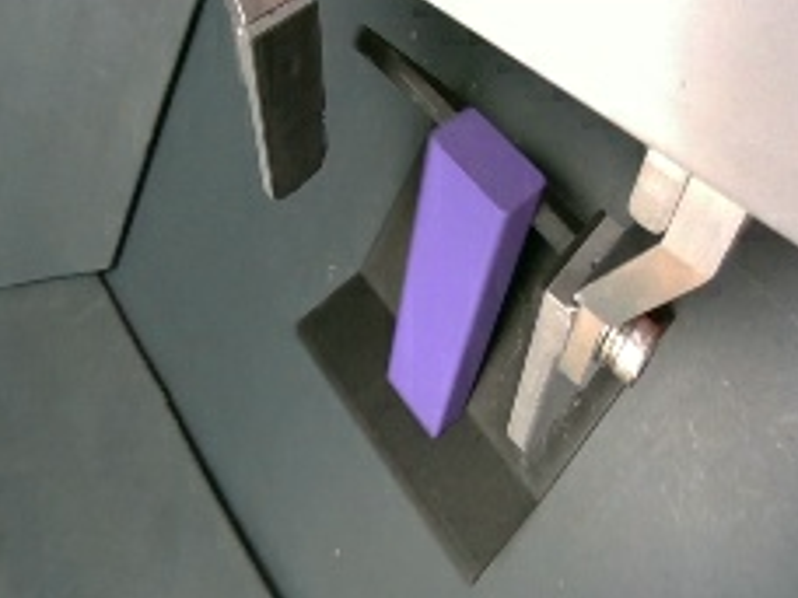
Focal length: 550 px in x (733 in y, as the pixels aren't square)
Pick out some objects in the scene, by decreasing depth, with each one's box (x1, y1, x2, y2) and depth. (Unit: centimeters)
- black angled holder: [298, 164, 623, 581]; 23.4 cm
- purple rectangular block: [388, 108, 546, 437]; 16.0 cm

